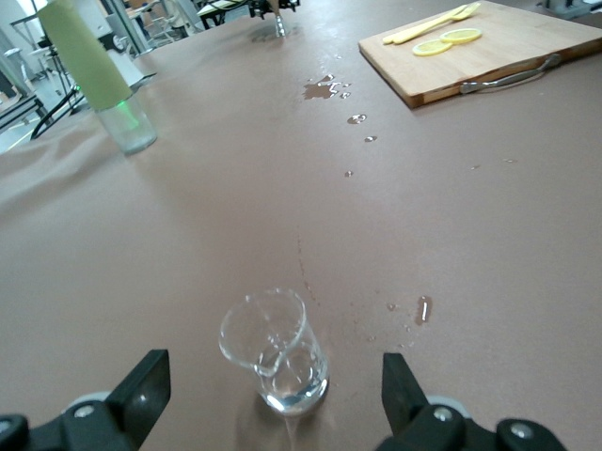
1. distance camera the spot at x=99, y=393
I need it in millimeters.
Close to 255 mm.
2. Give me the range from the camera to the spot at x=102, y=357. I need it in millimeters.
284 mm.
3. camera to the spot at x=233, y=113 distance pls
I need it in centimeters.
Depth: 64.3 cm.
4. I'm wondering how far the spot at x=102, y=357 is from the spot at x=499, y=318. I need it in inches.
They're about 11.3 in apart.
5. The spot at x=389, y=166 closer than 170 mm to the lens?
No.
